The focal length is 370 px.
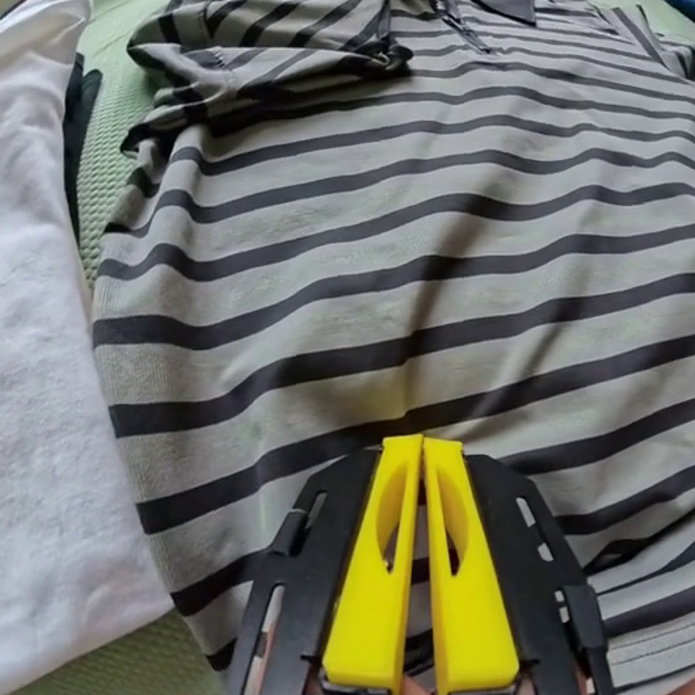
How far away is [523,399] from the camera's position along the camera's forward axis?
182 millimetres

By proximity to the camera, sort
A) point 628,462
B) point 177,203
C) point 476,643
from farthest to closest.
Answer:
point 177,203 > point 628,462 > point 476,643

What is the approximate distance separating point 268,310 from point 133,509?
12.1cm

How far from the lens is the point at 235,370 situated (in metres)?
0.20

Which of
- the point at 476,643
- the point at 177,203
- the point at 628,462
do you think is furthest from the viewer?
the point at 177,203

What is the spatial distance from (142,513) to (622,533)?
0.838 feet

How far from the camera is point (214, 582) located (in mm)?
151

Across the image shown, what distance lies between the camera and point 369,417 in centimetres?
18.3

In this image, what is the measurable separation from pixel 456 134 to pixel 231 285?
19.0cm

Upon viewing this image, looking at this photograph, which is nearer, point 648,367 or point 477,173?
point 648,367

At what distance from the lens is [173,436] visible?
164 mm

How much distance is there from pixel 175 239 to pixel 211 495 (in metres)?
0.14

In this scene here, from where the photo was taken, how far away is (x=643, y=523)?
0.15m

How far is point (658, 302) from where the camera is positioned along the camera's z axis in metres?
0.19

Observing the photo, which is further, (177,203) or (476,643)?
(177,203)

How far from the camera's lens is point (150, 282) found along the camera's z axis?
0.18 meters

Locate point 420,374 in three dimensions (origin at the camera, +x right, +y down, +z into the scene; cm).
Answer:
(3.8, 1.3, 19.0)

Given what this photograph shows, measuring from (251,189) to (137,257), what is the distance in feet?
0.28

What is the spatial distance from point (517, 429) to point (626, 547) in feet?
0.35

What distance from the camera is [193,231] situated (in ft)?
0.71

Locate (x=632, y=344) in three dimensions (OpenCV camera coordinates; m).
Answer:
(0.169, -0.014, 0.182)

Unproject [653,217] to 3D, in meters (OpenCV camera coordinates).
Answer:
(0.222, -0.121, 0.220)
